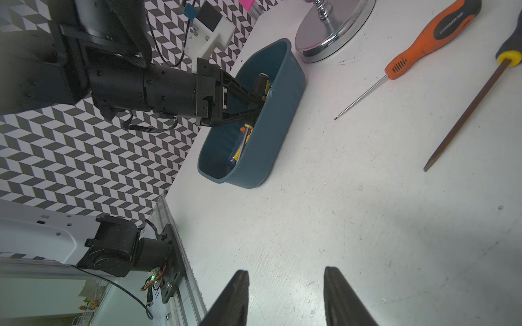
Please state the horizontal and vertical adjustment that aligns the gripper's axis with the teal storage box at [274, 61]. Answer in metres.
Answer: 0.001 metres to the left and 0.105 metres up
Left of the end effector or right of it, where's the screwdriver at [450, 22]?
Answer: Right
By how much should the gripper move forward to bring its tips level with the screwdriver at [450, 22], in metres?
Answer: ~0.144 metres
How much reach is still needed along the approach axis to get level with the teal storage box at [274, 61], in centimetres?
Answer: ~32.5 centimetres
